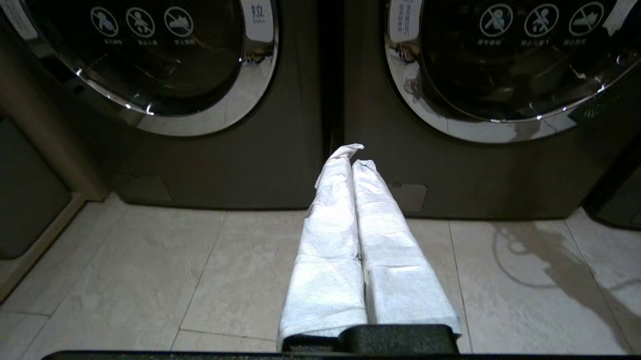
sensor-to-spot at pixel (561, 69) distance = 630 millimetres.
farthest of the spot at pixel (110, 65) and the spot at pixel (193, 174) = The spot at pixel (193, 174).
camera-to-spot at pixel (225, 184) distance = 931 millimetres.
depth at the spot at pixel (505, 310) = 767 millimetres.
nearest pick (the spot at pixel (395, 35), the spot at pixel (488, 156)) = The spot at pixel (395, 35).
